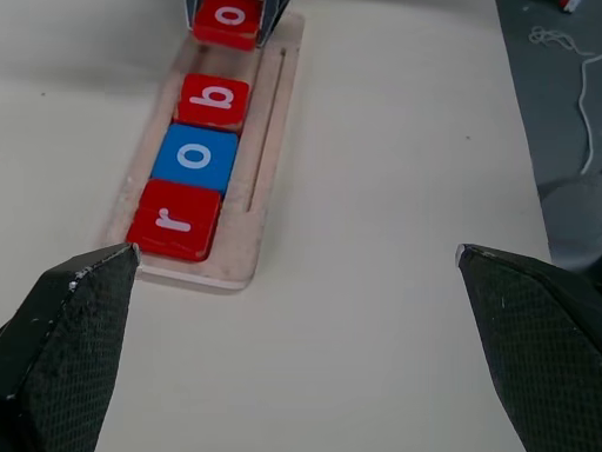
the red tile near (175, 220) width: 0.031 m
